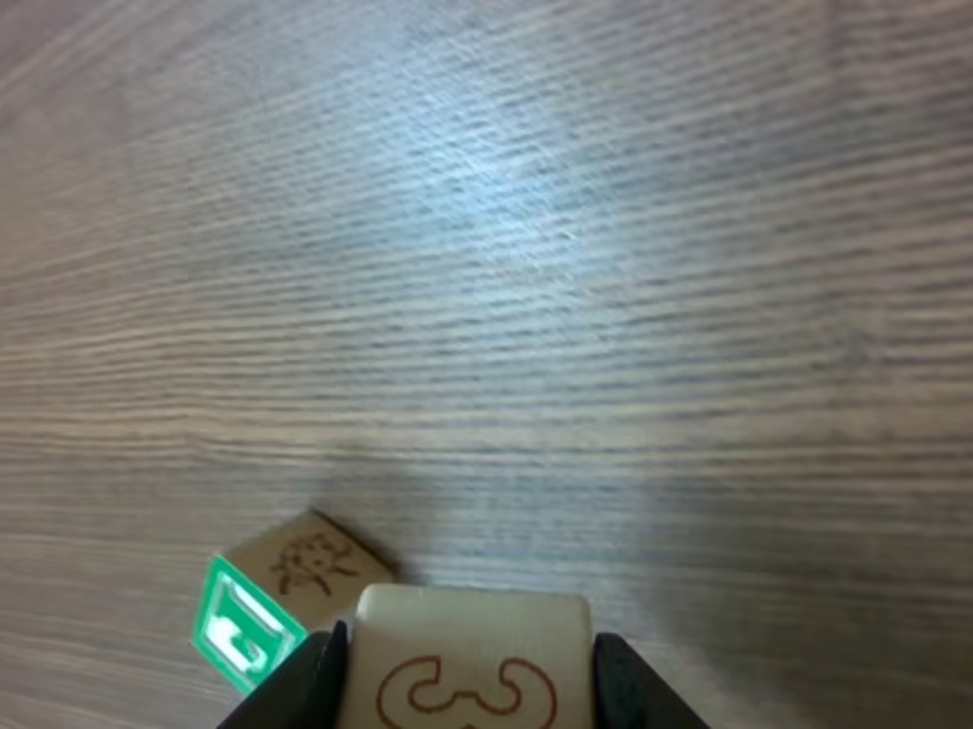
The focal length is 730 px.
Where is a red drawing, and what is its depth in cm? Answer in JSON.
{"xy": [417, 712], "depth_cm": 8.2}
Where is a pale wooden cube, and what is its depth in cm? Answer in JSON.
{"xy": [466, 707], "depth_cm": 8.2}
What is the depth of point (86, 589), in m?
0.250
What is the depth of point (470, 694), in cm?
8.3
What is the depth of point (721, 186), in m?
0.118
